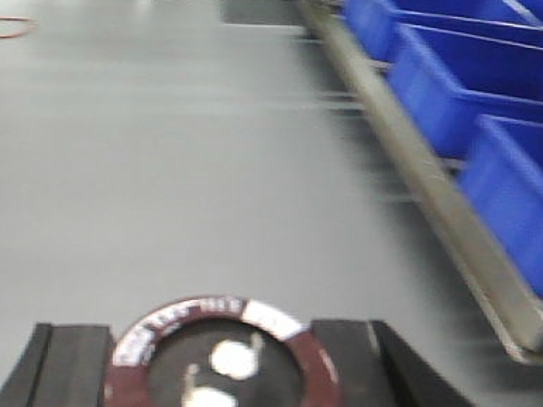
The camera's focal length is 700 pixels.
What's the depth to the spot at pixel x=435, y=304? Tell me briefly. 1.67 m, roughly.
Of the shelf at x=433, y=209 and the spot at pixel x=529, y=206, which one is farther from the camera? Tell me briefly. The more distant is the shelf at x=433, y=209.
depth of the spot at pixel x=502, y=303
Tell me briefly. The camera is 1.29 m from the spot at pixel x=502, y=303.
Estimate depth: the spot at pixel x=518, y=127. Tell me briefly. It's 1.43 m away.
Between the shelf at x=433, y=209 and the spot at pixel x=529, y=206, how far is it? Tell me briefly. It comes to 0.25 m.
nearer the camera? the spot at pixel x=509, y=290 or the spot at pixel x=425, y=197
Tell me briefly. the spot at pixel x=509, y=290
What's the distance between the spot at pixel x=425, y=197 and the spot at pixel x=459, y=116? Tell me briefly. Roughly 0.19 m in a straight line.
